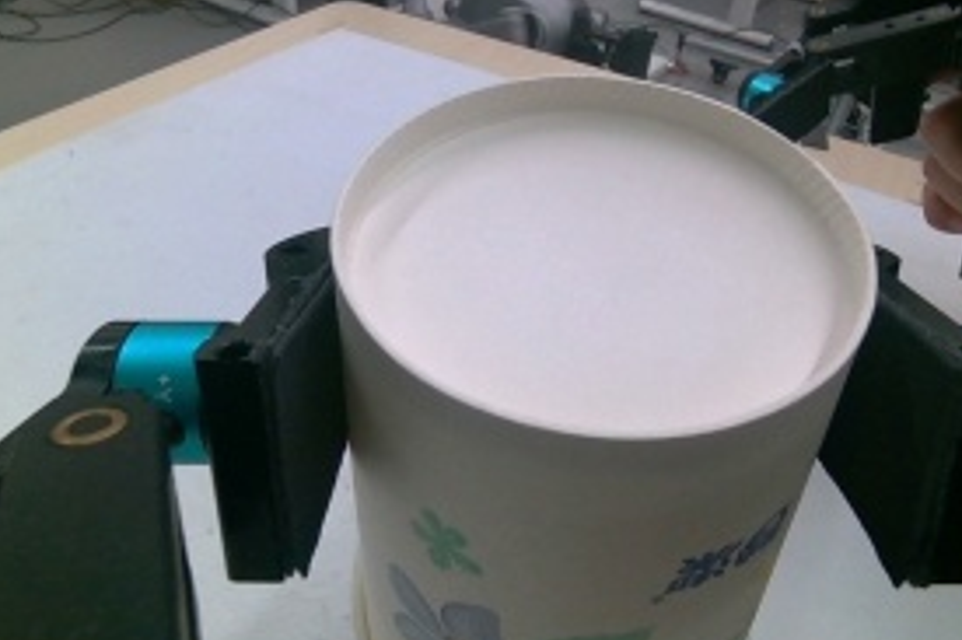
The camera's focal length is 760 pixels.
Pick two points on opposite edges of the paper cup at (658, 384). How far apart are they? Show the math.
Physical size: about 5.1 cm
Edges: (348, 384), (837, 384)
Size in the image = 837 - 348 = 489 px
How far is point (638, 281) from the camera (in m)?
0.087
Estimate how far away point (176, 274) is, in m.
0.356
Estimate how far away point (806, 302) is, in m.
0.084
